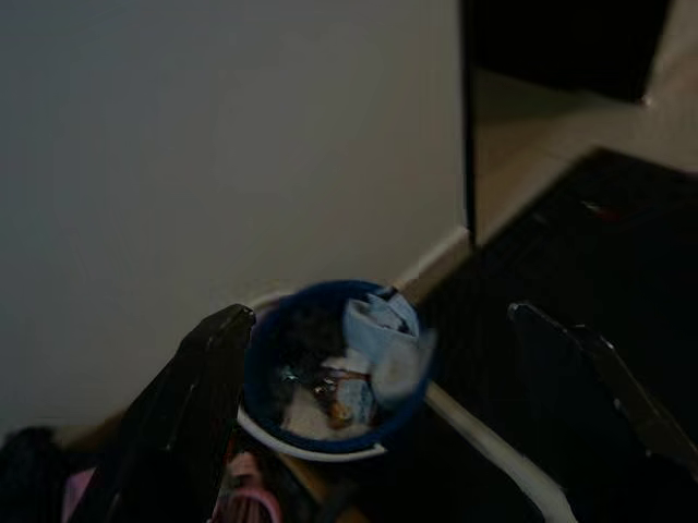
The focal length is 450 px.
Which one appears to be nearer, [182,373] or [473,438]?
[182,373]

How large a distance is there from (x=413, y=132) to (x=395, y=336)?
0.373 meters

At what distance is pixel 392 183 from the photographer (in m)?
0.839

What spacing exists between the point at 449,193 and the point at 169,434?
0.956 meters

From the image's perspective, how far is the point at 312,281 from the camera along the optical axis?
840 millimetres

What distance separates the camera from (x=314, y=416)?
0.709m

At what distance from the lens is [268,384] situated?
74.4cm

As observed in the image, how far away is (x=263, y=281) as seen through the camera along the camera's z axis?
2.498 feet

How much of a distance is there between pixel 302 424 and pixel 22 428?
1.281ft

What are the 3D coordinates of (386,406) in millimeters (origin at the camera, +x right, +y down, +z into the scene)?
(52, 218, 684)

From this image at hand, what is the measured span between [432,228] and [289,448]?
0.576m

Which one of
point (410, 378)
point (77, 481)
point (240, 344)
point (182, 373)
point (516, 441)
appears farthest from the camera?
point (516, 441)

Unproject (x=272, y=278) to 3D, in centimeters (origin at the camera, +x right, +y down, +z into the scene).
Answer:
(-13.9, 2.4, 77.0)

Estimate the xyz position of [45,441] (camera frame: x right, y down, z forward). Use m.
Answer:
(-0.447, 0.257, 0.647)

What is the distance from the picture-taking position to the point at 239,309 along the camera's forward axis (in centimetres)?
10.6

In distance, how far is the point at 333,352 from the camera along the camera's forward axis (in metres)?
0.743

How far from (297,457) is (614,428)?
0.609 m

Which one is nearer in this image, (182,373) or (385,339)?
(182,373)

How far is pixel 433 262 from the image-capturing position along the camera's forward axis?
1058 millimetres

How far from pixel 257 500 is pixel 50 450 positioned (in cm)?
31.3

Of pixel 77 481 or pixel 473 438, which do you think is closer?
pixel 77 481

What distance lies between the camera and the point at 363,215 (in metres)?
0.835

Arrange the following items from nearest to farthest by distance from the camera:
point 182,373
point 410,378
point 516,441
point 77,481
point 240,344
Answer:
point 182,373 → point 240,344 → point 77,481 → point 410,378 → point 516,441
